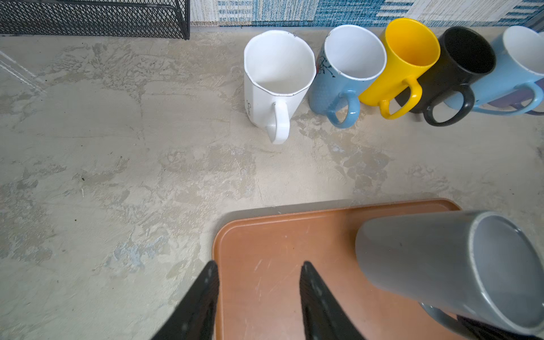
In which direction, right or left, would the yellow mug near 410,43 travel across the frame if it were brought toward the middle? Left
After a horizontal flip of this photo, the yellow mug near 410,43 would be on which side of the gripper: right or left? Left
